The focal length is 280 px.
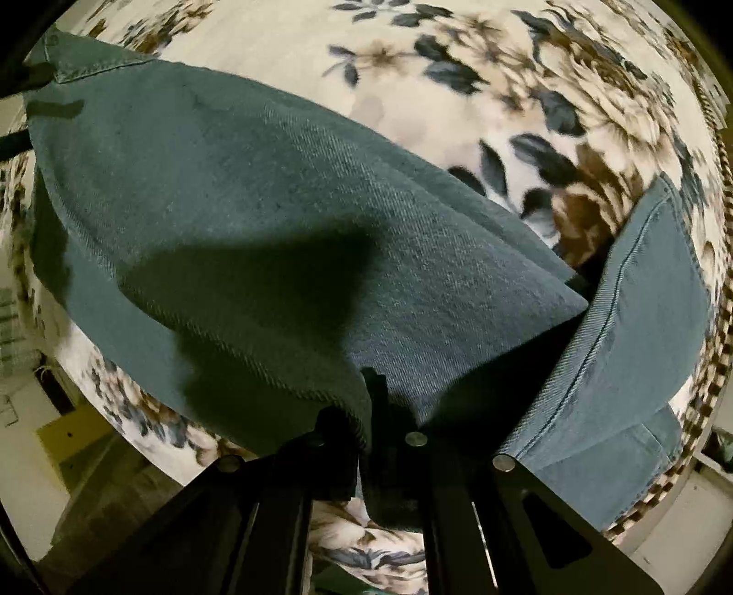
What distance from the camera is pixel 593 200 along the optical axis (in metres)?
0.099

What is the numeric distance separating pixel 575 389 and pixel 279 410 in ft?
0.439

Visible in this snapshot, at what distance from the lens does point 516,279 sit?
3.74 inches

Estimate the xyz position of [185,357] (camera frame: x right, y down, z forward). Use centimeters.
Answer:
(-9.2, 2.4, 12.2)

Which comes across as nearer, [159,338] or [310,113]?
[310,113]

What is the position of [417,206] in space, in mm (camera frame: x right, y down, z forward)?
(18, -36, 91)

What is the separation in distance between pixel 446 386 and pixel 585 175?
0.127m

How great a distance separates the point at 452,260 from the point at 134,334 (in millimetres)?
169

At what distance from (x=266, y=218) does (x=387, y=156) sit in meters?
0.051

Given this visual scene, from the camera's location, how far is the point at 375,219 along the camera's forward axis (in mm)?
93

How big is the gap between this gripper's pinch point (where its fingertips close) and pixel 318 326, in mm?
44

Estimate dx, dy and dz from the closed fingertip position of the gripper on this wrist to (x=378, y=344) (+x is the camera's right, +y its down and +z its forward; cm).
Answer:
(0.4, -2.4, -2.3)

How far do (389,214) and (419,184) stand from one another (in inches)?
0.74

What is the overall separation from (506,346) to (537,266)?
0.035 m

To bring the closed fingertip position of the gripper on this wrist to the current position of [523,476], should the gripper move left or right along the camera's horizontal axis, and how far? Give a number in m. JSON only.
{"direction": "right", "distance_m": 0.043}

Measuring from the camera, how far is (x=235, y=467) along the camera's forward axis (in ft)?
0.206

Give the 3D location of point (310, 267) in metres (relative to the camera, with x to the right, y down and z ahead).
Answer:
(-0.020, -0.016, 0.101)

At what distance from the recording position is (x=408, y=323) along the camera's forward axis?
0.103 metres

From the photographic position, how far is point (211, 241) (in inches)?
3.87

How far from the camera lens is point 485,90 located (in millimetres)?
91

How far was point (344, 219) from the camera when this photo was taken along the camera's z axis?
3.75 inches

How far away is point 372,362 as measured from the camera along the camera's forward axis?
0.107 m
